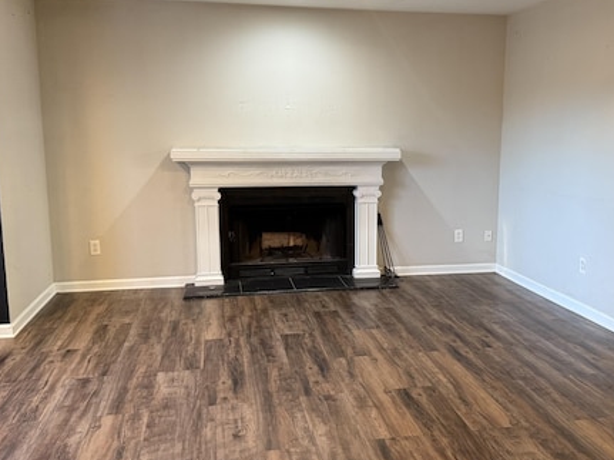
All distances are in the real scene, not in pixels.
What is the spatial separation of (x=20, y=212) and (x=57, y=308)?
0.86 metres

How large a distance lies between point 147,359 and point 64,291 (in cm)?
195

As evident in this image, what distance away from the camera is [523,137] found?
16.8ft

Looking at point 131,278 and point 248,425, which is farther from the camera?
point 131,278

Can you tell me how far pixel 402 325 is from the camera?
4127 mm

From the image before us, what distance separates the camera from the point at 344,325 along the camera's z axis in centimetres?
415

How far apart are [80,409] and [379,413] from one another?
151cm

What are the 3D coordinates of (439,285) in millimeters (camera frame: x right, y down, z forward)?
(1229, 514, 5201)

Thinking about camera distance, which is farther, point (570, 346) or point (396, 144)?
point (396, 144)

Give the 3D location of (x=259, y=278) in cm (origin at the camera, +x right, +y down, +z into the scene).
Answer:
(-43, 45, 533)

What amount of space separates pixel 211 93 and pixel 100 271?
1856mm

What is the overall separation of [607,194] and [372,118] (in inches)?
88.1

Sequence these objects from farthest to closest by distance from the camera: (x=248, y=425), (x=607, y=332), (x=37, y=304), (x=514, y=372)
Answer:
(x=37, y=304)
(x=607, y=332)
(x=514, y=372)
(x=248, y=425)

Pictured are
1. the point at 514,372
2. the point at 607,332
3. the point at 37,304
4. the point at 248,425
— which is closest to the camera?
the point at 248,425

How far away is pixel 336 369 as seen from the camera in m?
3.37

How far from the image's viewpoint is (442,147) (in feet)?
17.9

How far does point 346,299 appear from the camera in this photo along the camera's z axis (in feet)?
15.7

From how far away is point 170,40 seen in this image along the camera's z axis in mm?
5033

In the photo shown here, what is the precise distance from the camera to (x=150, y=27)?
500 cm

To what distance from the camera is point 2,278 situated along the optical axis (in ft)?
13.1

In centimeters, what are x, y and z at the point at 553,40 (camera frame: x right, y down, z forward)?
(204, -157, 457)

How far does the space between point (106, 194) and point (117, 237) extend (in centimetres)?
38

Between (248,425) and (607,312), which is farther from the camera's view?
(607,312)
